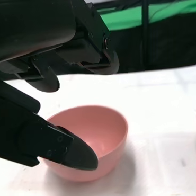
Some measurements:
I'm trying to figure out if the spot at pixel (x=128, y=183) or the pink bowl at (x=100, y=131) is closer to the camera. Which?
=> the spot at pixel (x=128, y=183)
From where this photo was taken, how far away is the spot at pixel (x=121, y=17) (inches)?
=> 32.1 inches
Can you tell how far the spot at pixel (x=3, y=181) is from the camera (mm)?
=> 277 millimeters
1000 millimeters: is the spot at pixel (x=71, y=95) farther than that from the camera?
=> nope
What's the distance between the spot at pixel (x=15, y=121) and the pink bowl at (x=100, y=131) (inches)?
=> 8.8 inches
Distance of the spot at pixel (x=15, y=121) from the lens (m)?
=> 0.089 meters
